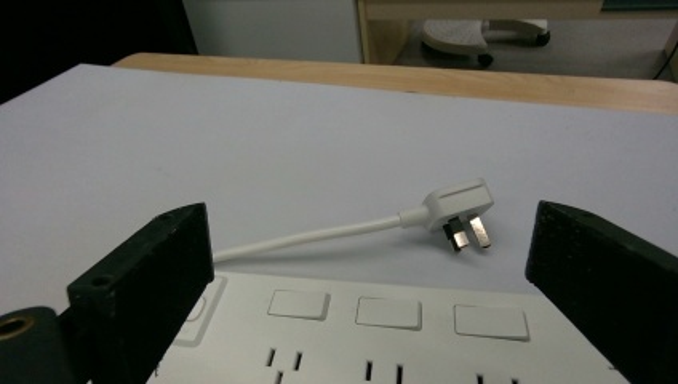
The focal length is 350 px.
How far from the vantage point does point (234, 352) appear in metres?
0.158

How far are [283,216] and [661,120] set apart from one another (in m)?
0.295

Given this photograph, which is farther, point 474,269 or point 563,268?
point 474,269

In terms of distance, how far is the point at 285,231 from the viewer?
0.240m

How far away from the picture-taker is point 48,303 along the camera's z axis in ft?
0.738

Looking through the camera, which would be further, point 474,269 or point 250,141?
point 250,141

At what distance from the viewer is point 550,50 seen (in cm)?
161.3

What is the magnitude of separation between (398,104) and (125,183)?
10.31 inches

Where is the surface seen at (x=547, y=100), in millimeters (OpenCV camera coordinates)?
(207, -91, 341)

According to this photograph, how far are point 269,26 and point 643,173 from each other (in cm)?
147.2

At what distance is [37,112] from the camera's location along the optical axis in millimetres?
459

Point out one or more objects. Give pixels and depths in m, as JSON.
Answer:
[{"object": "strip", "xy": [400, 336], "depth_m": 0.152}, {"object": "plug", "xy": [459, 202], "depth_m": 0.194}]

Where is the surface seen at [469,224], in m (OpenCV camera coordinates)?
(0.081, 0.020, 0.214)

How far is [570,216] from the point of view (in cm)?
8.1

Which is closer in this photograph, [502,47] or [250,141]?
[250,141]

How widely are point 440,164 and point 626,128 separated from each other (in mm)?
145

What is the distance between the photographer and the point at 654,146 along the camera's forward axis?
246 mm

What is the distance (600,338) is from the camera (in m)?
0.075
